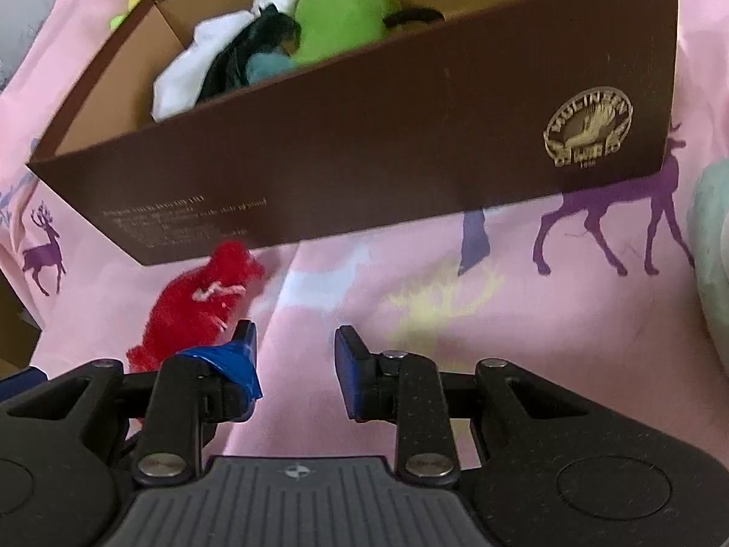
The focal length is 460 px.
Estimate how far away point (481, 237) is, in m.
0.192
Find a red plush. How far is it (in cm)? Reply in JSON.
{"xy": [194, 307], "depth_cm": 21.4}
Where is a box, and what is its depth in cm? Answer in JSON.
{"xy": [543, 86], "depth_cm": 13.6}
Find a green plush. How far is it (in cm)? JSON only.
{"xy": [343, 9], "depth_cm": 24.6}
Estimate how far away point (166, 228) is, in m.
0.233
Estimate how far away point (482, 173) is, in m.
0.176
